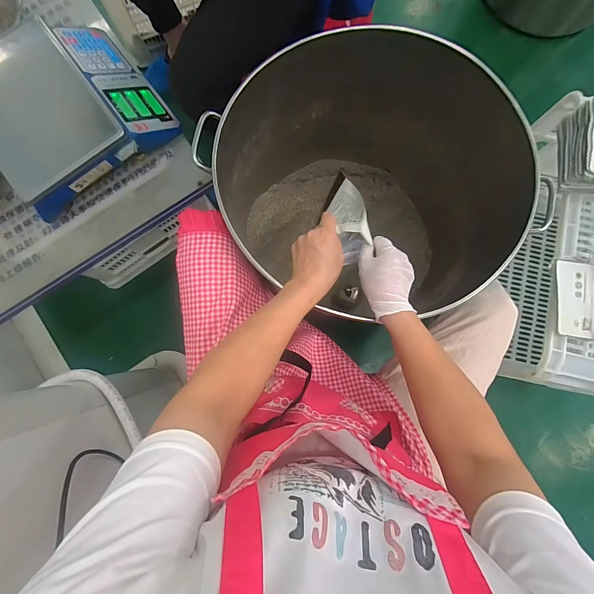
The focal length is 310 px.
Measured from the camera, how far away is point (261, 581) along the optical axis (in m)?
0.172

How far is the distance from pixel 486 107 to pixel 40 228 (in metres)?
0.981

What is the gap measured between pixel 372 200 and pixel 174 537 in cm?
95.0

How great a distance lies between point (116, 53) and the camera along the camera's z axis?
66.4 centimetres

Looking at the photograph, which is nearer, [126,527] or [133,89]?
[126,527]

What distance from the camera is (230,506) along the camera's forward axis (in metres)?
0.216

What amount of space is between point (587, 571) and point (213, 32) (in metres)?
0.871

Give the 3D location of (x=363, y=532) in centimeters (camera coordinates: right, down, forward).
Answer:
(4.7, 16.8, 22.4)

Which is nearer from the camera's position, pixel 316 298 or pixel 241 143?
pixel 316 298

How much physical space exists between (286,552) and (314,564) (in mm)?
19

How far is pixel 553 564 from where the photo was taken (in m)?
0.222

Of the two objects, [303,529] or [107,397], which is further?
[107,397]

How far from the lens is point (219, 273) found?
1.680 ft

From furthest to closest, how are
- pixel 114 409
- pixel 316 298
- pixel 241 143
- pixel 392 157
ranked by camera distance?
pixel 392 157
pixel 241 143
pixel 114 409
pixel 316 298

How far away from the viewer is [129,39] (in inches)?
40.46

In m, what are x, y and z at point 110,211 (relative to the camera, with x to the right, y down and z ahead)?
(-0.402, -0.184, 0.675)

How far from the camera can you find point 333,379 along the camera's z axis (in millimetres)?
591

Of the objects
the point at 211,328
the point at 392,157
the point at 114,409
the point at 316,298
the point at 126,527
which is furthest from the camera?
the point at 392,157

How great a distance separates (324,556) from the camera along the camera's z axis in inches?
7.87

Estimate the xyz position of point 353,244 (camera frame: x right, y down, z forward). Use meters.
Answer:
(0.097, -0.090, 0.540)

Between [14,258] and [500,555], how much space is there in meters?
0.905

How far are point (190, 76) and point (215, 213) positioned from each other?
1.029 feet

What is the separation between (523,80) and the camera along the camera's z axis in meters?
1.278
